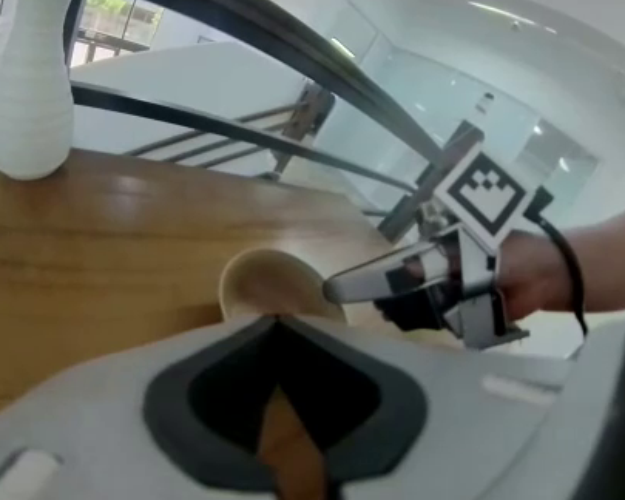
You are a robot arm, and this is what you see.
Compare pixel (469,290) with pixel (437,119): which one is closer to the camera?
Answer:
pixel (469,290)
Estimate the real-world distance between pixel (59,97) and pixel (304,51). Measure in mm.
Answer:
~399 mm
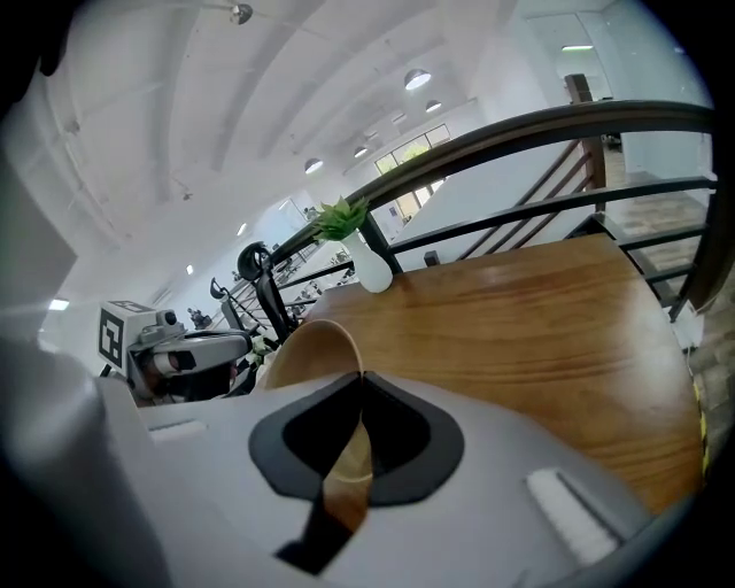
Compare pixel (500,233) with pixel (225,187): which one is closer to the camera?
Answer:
pixel (500,233)
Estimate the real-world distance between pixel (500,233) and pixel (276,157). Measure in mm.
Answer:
~5673 mm
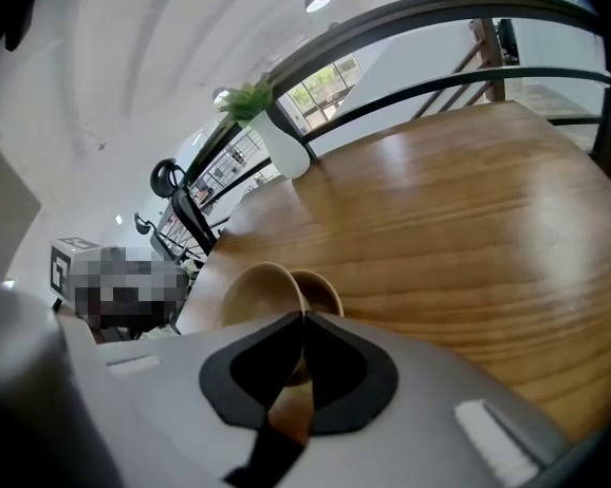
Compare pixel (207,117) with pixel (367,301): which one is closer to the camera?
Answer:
pixel (367,301)
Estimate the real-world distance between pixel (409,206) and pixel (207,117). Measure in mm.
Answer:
~6230 mm
